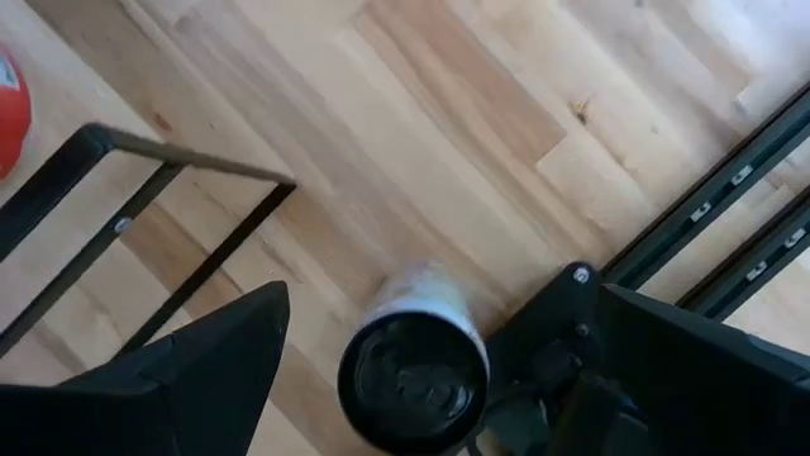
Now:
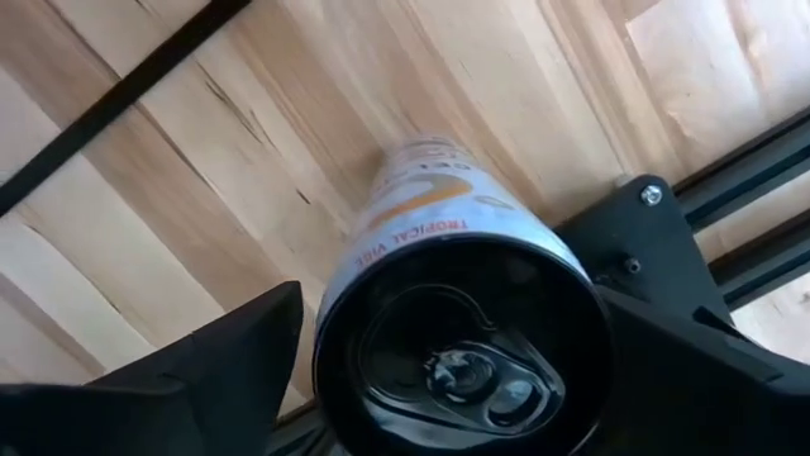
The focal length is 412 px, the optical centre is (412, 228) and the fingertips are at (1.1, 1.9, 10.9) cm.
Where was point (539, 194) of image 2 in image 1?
[504, 287]
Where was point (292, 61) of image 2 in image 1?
[318, 227]
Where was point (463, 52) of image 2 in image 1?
[432, 203]
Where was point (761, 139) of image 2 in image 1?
[659, 219]
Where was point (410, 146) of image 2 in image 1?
[404, 270]
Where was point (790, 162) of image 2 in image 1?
[679, 234]
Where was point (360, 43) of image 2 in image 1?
[360, 208]
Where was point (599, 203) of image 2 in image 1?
[547, 286]
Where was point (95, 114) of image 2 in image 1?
[193, 279]
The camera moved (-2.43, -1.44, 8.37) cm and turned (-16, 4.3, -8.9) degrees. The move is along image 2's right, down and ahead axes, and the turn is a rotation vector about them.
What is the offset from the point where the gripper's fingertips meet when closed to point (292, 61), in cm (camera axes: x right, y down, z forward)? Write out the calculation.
Same point in image 1: (318, 227)
Lens distortion: small
Without the rotation = (318, 227) rotated by (16, -4.3, 8.9) degrees = (290, 89)
Disparity in y = 89 - 61 = 28 px
Pixels from centre = 89 - 228 = -139 px
Depth = (focal length * move down - pixels from centre * move ahead) / disparity = (412 * (-1.44) - (-139) * 8.37) / 28 = (-593.28 - (-1163.43)) / 28 = 570.15 / 28 = 20.4 cm
Right of the camera = (x - centre x) * depth / focal length = (292 - 412) * 20.4 / 412 = -5.9 cm
Down from the camera = (y - centre y) * depth / focal length = (61 - 228) * 20.4 / 412 = -8.3 cm
Offset = (right, down, depth) - fingertips = (-5.9, -8.3, 20.4) - (1.1, 1.9, 10.9) = (-7.0, -10.2, 9.5) cm
Between the fingers? no
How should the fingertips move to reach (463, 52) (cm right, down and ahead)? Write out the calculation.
Same point in image 1: (432, 203)
Lens distortion: small
Without the rotation = (432, 203) rotated by (16, -4.3, 8.9) degrees = (414, 84)
Disparity in x = 414 - 463 = -49 px
Pixels from centre = 414 - 412 = 2 px
Depth = (focal length * move right - pixels from centre * move ahead) / disparity = (412 * (-2.43) - 2 * 8.37) / (-49) = (-1001.16 - 16.74) / (-49) = -1017.9 / (-49) = 20.8 cm
Right of the camera = (x - centre x) * depth / focal length = (463 - 412) * 20.8 / 412 = 2.6 cm
Down from the camera = (y - centre y) * depth / focal length = (52 - 228) * 20.8 / 412 = -8.9 cm
Offset = (right, down, depth) - fingertips = (2.6, -8.9, 20.8) - (1.1, 1.9, 10.9) = (1.5, -10.8, 9.9) cm
Between the fingers? no
